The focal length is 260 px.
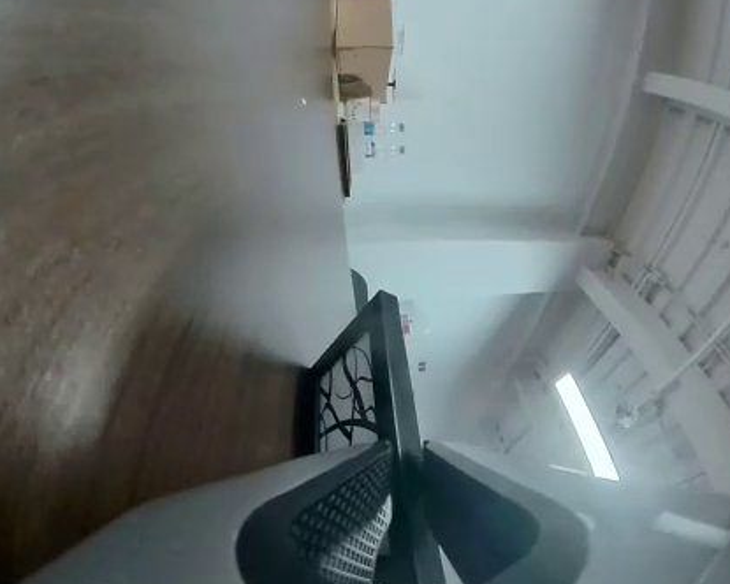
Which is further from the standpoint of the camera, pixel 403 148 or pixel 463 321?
pixel 463 321

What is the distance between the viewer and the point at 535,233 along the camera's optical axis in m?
1.70

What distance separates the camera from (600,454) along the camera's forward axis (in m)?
1.16

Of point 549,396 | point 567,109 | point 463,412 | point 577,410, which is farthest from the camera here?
point 463,412

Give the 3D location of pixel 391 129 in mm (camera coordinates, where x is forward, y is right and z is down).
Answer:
(924, 80, -610)

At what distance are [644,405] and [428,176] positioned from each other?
2358mm

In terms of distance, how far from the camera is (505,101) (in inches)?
48.25

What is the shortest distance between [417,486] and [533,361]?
3386 mm

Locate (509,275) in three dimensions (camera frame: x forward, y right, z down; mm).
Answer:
(1812, 1077, -144)

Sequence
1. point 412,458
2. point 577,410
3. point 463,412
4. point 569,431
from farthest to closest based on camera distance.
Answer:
1. point 463,412
2. point 569,431
3. point 577,410
4. point 412,458

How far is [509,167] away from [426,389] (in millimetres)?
2713

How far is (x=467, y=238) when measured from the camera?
164.4 cm

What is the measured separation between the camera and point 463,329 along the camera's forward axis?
2500 mm

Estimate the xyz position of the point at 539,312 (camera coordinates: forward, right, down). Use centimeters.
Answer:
(222.1, 168.0, 17.4)

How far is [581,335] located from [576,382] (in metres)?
0.78

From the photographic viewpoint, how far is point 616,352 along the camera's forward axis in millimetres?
1582

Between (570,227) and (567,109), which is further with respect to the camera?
(570,227)

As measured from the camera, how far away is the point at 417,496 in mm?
93

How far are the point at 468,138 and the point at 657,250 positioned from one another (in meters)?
1.60

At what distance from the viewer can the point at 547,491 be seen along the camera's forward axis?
0.05 meters

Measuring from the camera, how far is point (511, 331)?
2526mm

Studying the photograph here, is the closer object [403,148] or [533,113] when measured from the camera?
[403,148]

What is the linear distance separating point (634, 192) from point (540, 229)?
2.877ft
